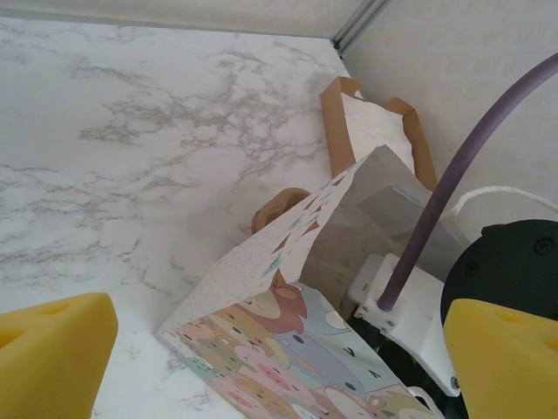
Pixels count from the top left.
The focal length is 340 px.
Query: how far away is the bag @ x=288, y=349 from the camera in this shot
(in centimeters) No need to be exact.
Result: 18 centimeters
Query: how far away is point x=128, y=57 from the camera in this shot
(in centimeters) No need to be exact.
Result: 46 centimeters
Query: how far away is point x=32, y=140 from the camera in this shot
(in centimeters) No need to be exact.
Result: 36 centimeters
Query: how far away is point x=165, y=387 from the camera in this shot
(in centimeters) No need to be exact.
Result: 33 centimeters
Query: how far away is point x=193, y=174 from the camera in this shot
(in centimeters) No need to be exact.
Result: 44 centimeters
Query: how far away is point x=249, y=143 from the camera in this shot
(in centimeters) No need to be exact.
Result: 51 centimeters
